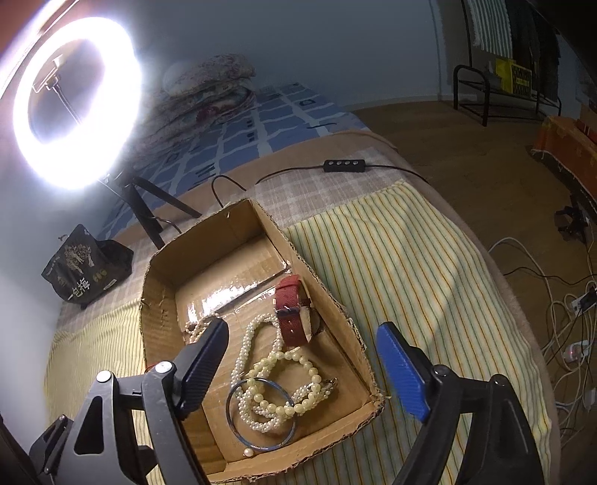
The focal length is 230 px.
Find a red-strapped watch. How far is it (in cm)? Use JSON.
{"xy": [291, 299], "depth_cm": 17.3}
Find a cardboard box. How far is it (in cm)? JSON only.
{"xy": [224, 268], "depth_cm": 28.9}
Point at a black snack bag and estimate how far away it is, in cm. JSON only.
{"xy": [108, 266], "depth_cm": 33.1}
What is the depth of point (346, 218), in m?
0.283
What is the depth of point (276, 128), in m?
0.613
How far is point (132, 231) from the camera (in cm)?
47.3
